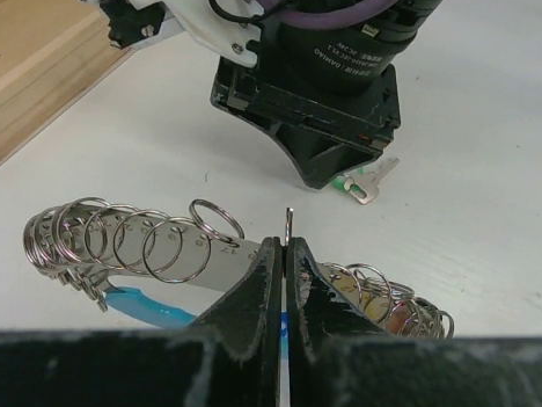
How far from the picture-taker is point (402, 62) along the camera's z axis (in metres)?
0.416

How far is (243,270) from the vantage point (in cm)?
15.8

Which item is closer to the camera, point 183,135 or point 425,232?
point 425,232

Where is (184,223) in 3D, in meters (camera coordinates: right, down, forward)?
(-0.029, 0.007, 0.155)

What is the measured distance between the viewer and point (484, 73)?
39.5 cm

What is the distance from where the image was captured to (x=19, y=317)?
296mm

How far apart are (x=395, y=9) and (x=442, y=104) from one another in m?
0.214

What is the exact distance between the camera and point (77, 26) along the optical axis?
0.406 metres

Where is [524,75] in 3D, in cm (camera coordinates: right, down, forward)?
(22.7, -11.4, 38.8)

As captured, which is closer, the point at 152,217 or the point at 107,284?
the point at 152,217

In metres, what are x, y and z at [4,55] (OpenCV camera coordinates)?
(-0.279, -0.155, 0.476)

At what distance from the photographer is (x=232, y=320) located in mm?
83

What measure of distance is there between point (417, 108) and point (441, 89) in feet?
0.112

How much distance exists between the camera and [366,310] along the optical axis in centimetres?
15.5

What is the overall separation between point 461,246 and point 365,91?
13.1 cm

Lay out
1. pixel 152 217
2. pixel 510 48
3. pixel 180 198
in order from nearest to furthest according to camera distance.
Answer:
pixel 152 217, pixel 180 198, pixel 510 48

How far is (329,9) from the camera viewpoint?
19.1 centimetres

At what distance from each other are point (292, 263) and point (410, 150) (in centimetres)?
26.1

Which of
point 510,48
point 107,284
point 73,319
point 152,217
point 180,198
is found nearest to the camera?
point 152,217

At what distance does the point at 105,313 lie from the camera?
0.954 feet

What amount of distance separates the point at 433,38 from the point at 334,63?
0.896ft

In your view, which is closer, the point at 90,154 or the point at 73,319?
the point at 73,319
